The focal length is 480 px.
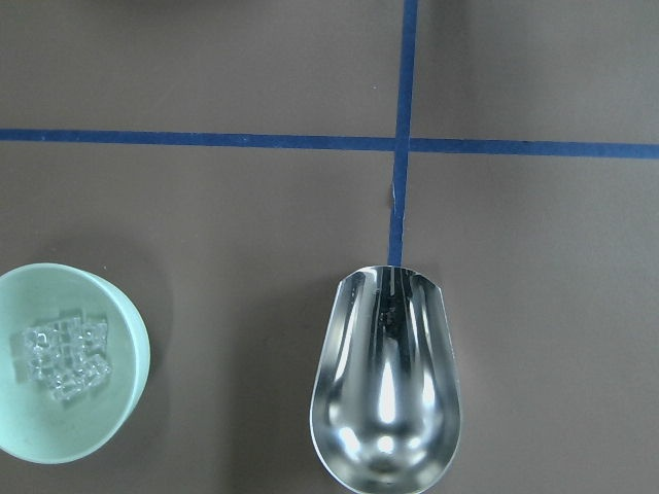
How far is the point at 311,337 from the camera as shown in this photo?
357 mm

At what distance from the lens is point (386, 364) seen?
1.063 feet

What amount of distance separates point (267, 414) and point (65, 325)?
0.174 meters

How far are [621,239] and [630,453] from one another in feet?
0.485

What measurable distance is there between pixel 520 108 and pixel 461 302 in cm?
14.4

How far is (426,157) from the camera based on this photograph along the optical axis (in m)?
0.347

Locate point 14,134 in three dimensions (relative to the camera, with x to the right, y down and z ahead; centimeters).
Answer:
(-26.0, -9.2, 39.1)

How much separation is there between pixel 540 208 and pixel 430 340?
0.121 metres

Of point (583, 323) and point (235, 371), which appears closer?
point (583, 323)

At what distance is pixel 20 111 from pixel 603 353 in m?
0.486

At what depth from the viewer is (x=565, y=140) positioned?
33.5 centimetres

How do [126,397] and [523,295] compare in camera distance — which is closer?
[523,295]

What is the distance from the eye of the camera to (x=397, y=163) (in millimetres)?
350

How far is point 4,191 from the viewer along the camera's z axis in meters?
0.392

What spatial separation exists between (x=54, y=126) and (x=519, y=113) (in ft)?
1.190

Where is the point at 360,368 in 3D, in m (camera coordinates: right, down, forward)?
(0.020, 0.084, 0.324)

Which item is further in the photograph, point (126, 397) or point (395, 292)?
point (126, 397)

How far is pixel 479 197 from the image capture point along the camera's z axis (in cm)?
34.2

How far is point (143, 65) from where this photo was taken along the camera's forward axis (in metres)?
0.377

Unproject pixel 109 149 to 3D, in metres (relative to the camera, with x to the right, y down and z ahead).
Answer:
(-0.176, -0.076, 0.380)

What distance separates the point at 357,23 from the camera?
355mm
